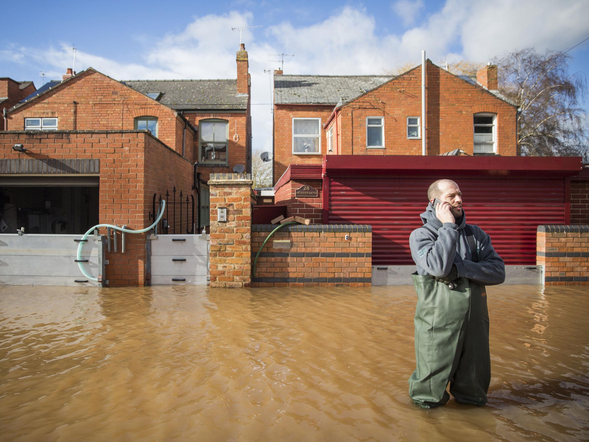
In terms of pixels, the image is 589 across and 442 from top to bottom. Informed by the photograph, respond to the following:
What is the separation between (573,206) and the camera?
9164mm

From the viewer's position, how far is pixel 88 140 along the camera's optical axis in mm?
8133

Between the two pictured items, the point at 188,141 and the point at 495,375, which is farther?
the point at 188,141

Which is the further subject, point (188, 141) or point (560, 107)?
point (560, 107)

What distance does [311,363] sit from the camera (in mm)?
4016

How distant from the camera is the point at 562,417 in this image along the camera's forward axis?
2.97 meters

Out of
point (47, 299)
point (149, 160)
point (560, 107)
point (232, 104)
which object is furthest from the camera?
point (560, 107)

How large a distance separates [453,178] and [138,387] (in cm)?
794

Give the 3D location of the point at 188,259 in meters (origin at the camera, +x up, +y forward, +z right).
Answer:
(-0.83, 8.02, -2.26)

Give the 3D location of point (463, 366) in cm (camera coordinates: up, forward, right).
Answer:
(-112, 290, 131)

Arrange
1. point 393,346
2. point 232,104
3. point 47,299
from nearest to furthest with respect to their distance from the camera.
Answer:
point 393,346 < point 47,299 < point 232,104

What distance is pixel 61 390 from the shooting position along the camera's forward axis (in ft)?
10.9

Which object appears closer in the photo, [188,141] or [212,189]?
[212,189]

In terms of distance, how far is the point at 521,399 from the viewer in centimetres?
325

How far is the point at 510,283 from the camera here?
8617mm

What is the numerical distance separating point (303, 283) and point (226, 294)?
170 cm

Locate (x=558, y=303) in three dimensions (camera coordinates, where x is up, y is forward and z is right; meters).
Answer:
(-1.48, 6.72, 4.74)

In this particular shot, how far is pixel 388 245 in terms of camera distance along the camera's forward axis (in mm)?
8859

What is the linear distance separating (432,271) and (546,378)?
2067 mm

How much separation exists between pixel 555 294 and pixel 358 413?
651cm

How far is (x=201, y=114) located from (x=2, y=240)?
1218cm

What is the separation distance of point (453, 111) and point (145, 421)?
1708cm

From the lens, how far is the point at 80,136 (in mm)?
8148
